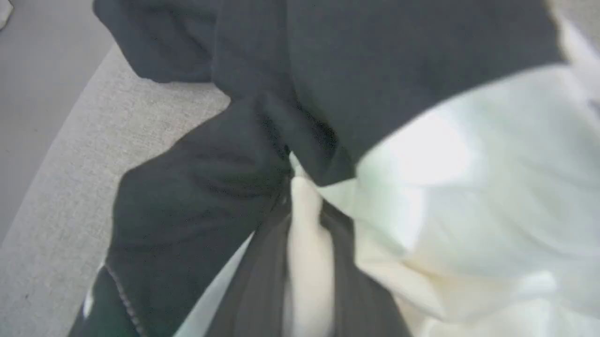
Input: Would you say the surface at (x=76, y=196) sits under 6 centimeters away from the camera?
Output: no
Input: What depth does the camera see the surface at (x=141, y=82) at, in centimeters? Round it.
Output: Around 15 centimeters.
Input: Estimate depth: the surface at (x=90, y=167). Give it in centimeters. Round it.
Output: 14 centimeters or so.
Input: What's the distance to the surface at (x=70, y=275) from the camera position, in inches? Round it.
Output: Somewhere near 5 inches.
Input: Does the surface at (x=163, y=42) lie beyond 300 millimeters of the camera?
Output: no
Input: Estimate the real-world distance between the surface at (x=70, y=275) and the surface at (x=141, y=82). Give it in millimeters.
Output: Looks like 128 millimeters.
